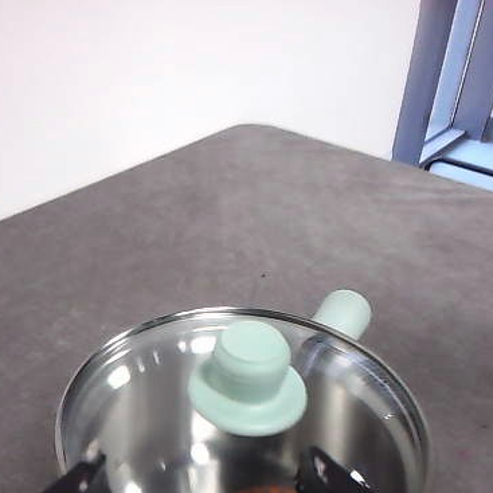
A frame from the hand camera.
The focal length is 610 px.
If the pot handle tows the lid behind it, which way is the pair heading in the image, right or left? right
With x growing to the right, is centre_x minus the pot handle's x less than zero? yes
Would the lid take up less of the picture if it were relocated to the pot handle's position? yes
